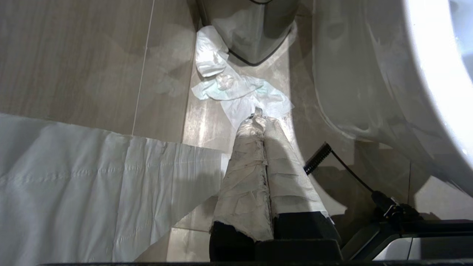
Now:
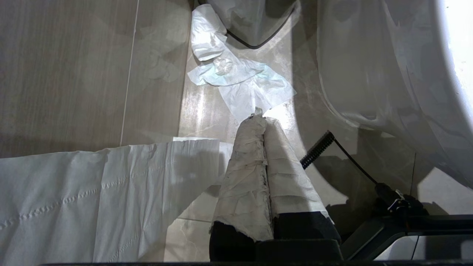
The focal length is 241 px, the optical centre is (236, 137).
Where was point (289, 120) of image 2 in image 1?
[287, 132]
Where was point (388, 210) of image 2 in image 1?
[384, 216]
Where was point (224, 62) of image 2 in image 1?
[226, 78]
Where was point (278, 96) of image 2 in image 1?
[277, 110]
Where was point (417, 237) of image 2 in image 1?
[411, 239]
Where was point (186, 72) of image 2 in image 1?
[190, 88]
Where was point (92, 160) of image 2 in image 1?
[120, 141]
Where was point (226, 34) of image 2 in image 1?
[228, 52]
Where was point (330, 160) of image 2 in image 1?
[328, 170]
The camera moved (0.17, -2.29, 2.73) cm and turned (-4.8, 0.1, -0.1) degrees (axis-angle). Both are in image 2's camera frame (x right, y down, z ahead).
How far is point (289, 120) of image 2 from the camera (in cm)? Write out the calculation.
In image 1: (287, 132)
Lens distortion: small
Corrected for the turn = (287, 132) rotated by (4.8, -0.1, 0.1) degrees = (287, 112)
Disparity in y = 112 - 120 = -8 px, too small to triangulate
Estimated depth ~ 62.8 cm
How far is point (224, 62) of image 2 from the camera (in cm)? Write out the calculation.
In image 1: (226, 78)
Lens distortion: small
Corrected for the turn = (226, 78) rotated by (4.8, -0.1, 0.1) degrees = (225, 56)
Disparity in y = 56 - 62 = -6 px, too small to triangulate
Estimated depth ~ 60.2 cm
